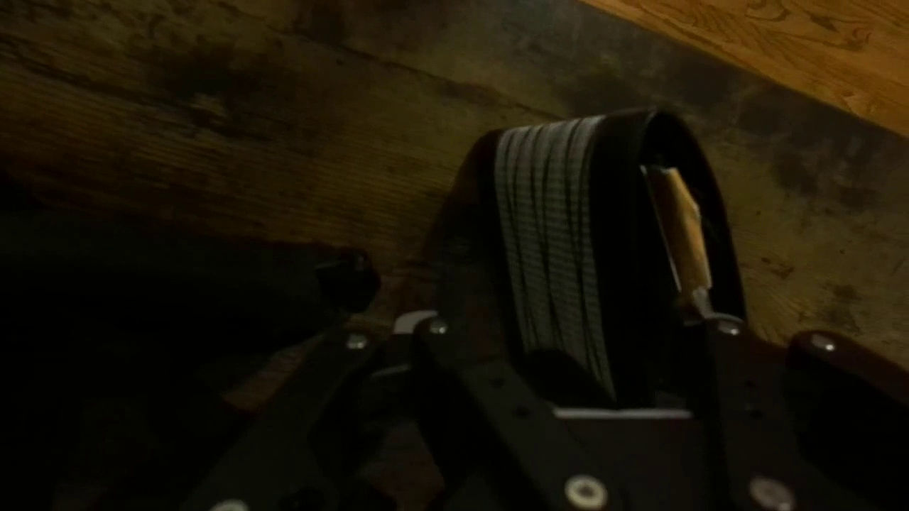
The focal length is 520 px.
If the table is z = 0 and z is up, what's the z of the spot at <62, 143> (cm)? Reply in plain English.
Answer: Its height is 0.0cm.
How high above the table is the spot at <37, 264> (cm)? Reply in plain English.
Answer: It's 9.5cm up.
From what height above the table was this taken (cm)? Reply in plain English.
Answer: The camera is at 22.2cm.
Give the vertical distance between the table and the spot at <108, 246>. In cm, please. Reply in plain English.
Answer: It's 8.7cm up.
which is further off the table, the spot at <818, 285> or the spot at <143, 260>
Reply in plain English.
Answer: It's the spot at <143, 260>.
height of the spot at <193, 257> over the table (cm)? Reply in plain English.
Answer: Its height is 7.9cm.
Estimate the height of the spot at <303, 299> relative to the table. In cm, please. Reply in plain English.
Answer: It's 6.6cm up.
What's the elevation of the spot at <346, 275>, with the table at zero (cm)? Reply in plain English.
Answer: It's 4.8cm up.
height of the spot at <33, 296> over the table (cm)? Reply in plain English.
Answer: It's 9.5cm up.
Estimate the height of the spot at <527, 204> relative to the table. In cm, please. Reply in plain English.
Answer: Its height is 4.5cm.
